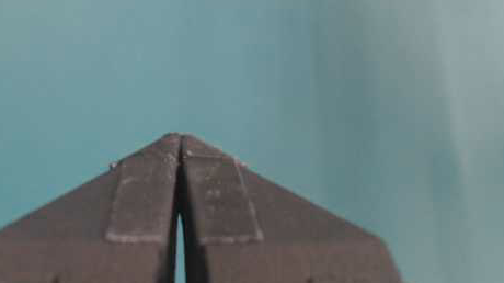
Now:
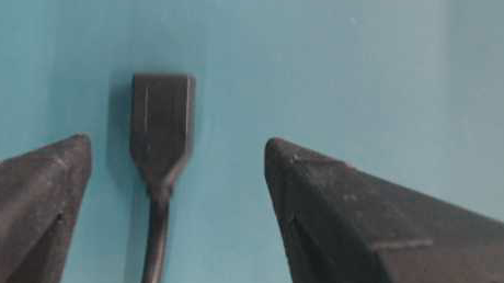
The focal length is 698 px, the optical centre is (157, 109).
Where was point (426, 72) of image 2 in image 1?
[312, 189]
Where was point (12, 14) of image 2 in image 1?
[52, 161]
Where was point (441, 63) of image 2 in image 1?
[321, 182]
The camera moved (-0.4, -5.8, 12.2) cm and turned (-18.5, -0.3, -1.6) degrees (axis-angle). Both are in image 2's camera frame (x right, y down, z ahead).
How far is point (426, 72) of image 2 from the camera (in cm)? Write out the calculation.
Same point in image 1: (312, 189)
Lens distortion: small
Without the rotation = (312, 189) rotated by (18.5, 0.3, 1.6) degrees = (319, -34)
Shift in x = 319 − 426 = -107 px
Pixels from centre = 319 − 157 = 162 px
Depth = (focal length × move right − pixels from centre × move ahead) ÷ shift = (698 × (-0.4) − 162 × 12.2) ÷ (-107) = (-279.2 − 1976.4) ÷ (-107) = -2255.6 ÷ (-107) = 21.1 cm
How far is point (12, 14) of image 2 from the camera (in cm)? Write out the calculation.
Same point in image 1: (52, 161)
Lens distortion: small
Without the rotation = (52, 161) rotated by (18.5, 0.3, 1.6) degrees = (55, -71)
Shift in y = -71 − 14 = -85 px
Pixels from centre = -71 − 109 = -180 px
Depth = (focal length × move down − pixels from centre × move ahead) ÷ shift = (698 × (-5.8) − (-180) × 12.2) ÷ (-85) = (-4048.4 − (-2196)) ÷ (-85) = -1852.4 ÷ (-85) = 21.8 cm
